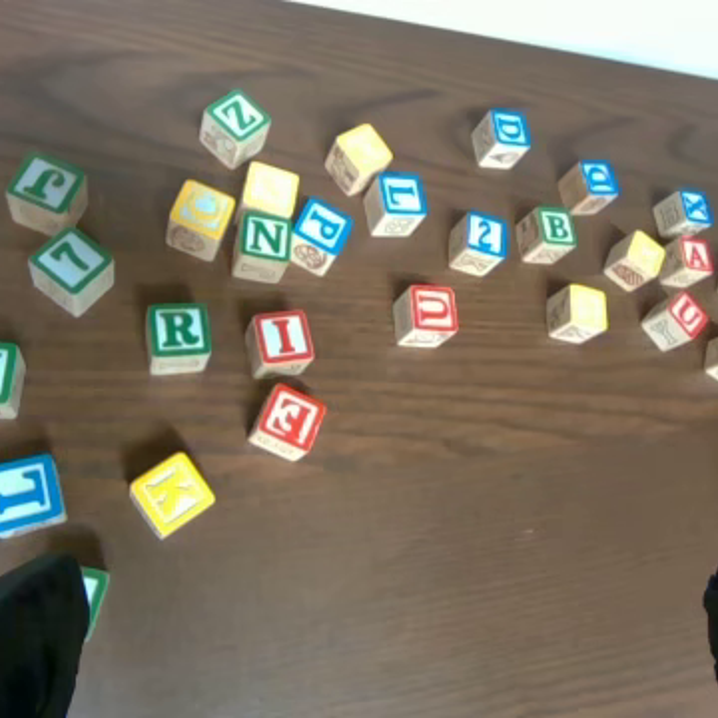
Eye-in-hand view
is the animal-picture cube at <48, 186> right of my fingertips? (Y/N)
N

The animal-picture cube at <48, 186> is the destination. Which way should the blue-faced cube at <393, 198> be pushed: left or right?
left

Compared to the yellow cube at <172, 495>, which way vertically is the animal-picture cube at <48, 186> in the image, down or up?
up

